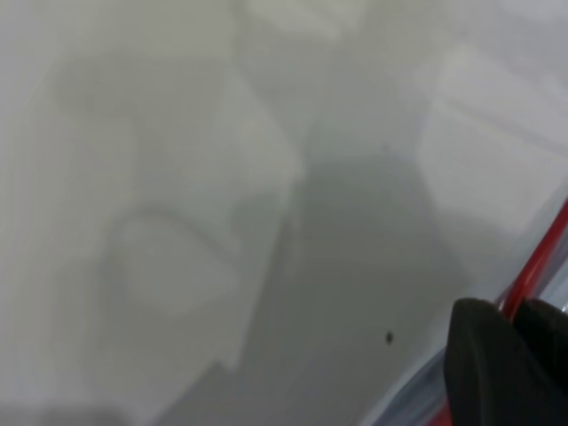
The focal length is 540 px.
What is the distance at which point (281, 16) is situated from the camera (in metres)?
0.29

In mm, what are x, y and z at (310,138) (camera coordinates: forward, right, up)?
(273, 10, 41)

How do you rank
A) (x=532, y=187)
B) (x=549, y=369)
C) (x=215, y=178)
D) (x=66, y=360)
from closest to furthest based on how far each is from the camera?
(x=549, y=369) < (x=66, y=360) < (x=215, y=178) < (x=532, y=187)

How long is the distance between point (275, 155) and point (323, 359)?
97mm

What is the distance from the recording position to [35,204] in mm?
202

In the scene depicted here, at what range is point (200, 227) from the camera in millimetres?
231

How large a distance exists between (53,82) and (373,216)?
0.516ft

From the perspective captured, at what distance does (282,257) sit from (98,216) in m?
0.08

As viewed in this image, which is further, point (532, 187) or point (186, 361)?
point (532, 187)

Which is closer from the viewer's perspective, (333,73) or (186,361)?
(186,361)

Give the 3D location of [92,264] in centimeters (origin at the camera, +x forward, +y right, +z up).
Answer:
(20.4, -7.4, -1.7)

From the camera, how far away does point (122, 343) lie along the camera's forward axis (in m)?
0.20

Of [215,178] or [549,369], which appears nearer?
[549,369]

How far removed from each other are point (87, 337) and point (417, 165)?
19.0 cm

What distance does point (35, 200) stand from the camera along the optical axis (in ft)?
0.66

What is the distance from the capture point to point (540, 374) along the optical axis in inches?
3.70

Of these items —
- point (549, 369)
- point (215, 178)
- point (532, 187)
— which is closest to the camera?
point (549, 369)

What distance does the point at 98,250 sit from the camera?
20.7cm

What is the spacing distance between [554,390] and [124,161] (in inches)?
7.18

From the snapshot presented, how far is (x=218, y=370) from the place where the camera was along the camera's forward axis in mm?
215

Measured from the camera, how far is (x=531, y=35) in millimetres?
351

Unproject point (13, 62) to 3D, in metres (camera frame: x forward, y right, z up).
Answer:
(0.216, -0.109, 0.062)

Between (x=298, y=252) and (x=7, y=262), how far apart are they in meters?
0.12
